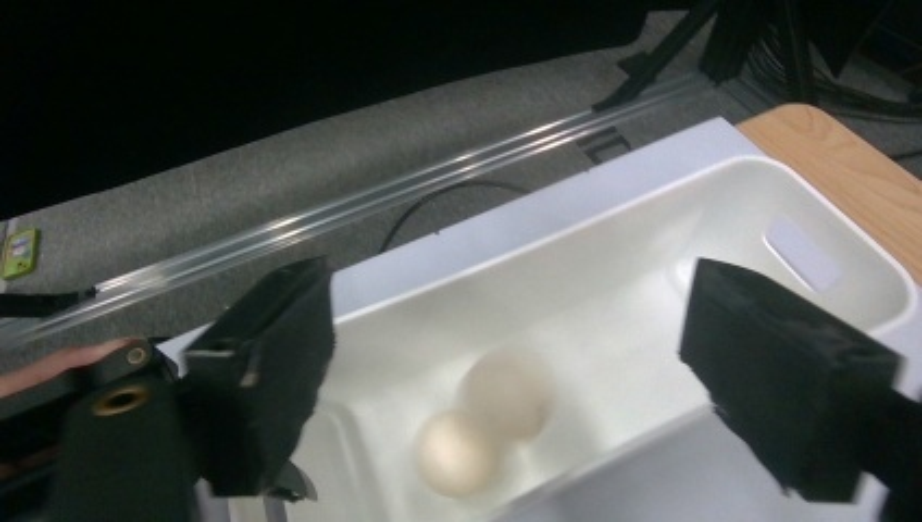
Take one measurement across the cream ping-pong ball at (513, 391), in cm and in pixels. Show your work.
Physical size: about 5.1 cm
Edge pixels: (480, 358), (545, 423)
Size in the image = sqrt((545 - 480)^2 + (423 - 358)^2) = 92 px
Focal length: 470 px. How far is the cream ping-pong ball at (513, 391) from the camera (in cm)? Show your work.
Distance = focal length * physical size / size in the image = 470 * 5.1 / 92 = 26.1 cm
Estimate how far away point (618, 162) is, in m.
0.363
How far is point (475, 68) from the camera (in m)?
1.198
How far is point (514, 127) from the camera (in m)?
1.299
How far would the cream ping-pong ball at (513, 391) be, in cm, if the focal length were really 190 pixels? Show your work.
Distance = focal length * physical size / size in the image = 190 * 5.1 / 92 = 10.5 cm
